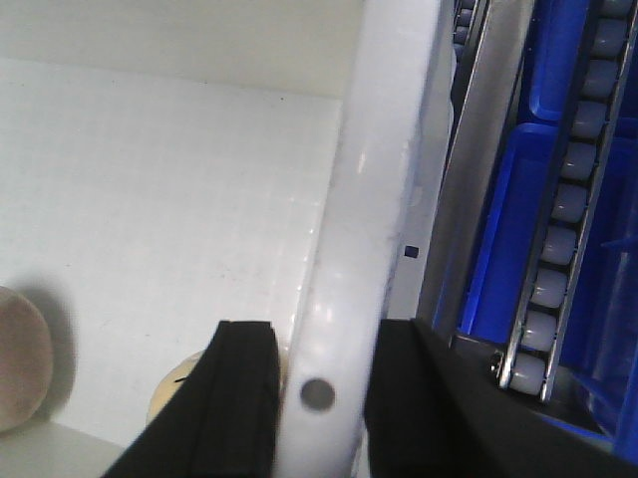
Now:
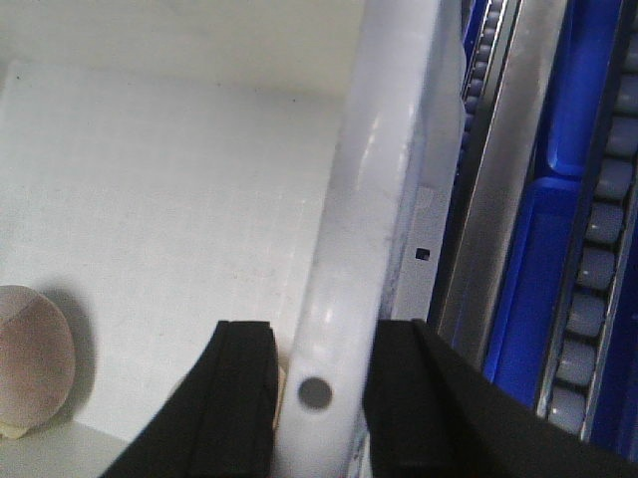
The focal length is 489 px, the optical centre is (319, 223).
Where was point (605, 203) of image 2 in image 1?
[580, 143]
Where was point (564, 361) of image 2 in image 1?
[539, 288]
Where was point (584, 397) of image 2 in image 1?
[556, 318]
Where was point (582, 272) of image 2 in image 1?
[557, 207]
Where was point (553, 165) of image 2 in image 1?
[535, 111]
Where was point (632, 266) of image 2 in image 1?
[602, 200]
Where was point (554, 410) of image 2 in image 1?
[528, 331]
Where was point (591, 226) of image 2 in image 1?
[566, 164]
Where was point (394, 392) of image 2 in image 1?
on the gripper
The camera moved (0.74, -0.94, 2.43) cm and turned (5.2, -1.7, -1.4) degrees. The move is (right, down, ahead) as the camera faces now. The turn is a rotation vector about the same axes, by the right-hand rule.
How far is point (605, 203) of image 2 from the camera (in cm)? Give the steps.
In image 1: (580, 143)
Lens distortion: small
Without the rotation = (580, 143) rotated by (-5.2, 1.7, 1.4) degrees = (598, 194)
Shift in y = 194 − 203 = -9 px, too small to triangulate
Depth ≈ 38.9 cm
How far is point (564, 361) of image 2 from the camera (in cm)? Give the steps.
In image 1: (539, 288)
Lens distortion: small
Without the rotation = (539, 288) rotated by (-5.2, 1.7, 1.4) degrees = (558, 341)
Shift in y = 341 − 361 = -20 px
Pixels from centre = 341 − 223 = 118 px
Depth = (focal length × move down − pixels from centre × move ahead) / shift = (489 × (-0.94) − 118 × 2.43) / (-20) = (-459.66 − 286.74) / (-20) = -746.4 / (-20) = 37.3 cm
